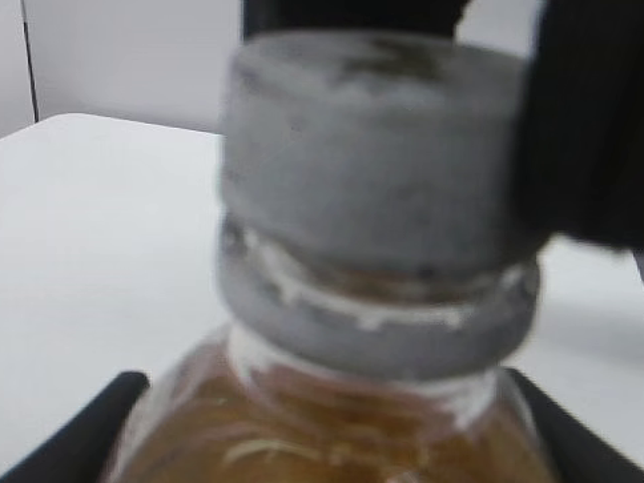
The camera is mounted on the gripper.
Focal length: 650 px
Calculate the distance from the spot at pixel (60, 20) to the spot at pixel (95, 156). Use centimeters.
Approximately 14.8 cm.
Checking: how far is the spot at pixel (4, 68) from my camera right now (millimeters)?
It's roughly 565 mm from the lens.
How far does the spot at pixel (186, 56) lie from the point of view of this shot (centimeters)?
About 53.0 cm from the camera.
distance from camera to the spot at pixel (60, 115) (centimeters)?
That's 59.6 cm.
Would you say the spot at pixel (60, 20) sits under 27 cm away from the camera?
no
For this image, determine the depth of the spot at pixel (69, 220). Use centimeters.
Estimated at 40.0 cm.
